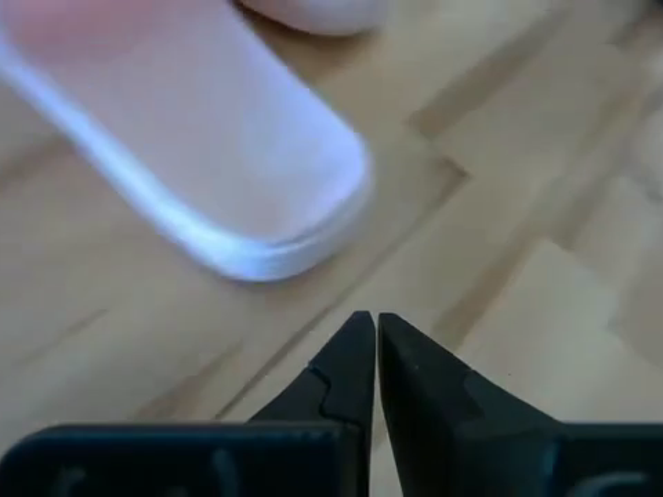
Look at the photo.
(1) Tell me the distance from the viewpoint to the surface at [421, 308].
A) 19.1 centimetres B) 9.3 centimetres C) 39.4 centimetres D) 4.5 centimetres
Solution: A
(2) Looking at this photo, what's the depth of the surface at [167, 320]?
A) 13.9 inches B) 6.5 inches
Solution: B
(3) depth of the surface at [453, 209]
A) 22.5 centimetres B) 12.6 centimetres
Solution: A
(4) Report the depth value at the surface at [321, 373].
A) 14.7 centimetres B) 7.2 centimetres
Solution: B
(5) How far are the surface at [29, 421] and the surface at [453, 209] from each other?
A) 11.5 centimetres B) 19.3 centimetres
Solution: B
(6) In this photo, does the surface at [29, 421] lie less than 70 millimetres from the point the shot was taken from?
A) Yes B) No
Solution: B
